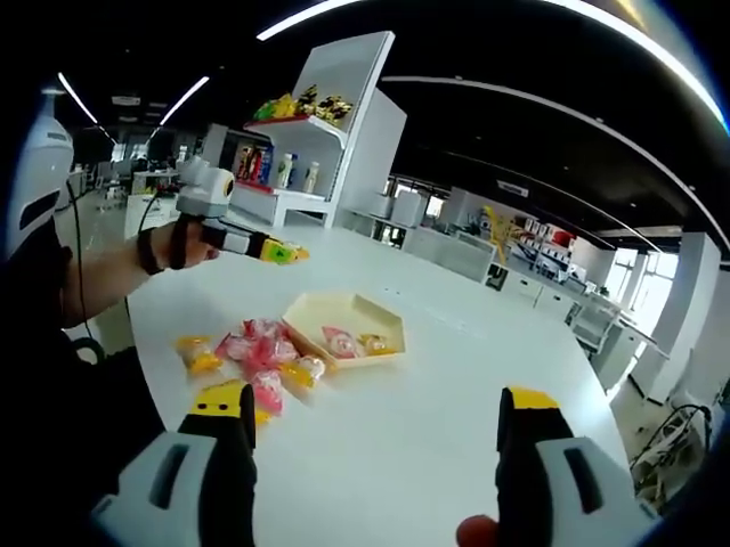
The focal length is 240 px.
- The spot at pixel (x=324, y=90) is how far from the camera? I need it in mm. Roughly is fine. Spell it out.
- One thousand one hundred forty-seven millimetres.
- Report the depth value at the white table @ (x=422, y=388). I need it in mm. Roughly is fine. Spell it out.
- Three hundred twenty-two millimetres.
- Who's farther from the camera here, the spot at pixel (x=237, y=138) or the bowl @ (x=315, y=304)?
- The spot at pixel (x=237, y=138).
